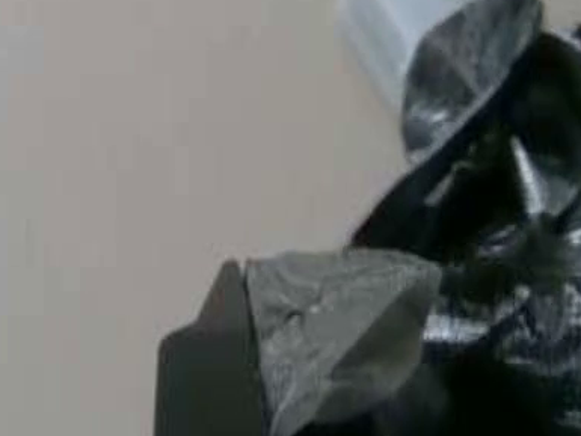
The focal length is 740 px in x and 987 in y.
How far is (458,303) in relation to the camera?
0.392 feet

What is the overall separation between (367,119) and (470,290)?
92 millimetres

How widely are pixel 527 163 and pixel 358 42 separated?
0.07 m

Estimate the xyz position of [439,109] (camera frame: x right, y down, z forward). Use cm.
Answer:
(3.1, -1.8, 16.5)

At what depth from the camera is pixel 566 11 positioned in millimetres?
168

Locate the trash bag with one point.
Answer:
(347, 305)

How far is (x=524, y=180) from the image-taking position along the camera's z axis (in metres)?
0.14

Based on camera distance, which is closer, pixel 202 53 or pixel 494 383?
pixel 494 383

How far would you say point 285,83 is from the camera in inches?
8.95

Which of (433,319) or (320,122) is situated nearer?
(433,319)

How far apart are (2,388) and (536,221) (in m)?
0.33

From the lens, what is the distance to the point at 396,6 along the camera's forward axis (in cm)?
19.8

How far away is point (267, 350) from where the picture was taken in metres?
0.12

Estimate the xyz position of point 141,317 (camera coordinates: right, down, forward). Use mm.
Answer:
(-61, 30, 288)

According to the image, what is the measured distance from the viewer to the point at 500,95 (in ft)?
0.48

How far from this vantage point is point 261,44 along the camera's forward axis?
23.4 cm

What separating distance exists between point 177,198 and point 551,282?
0.17 metres
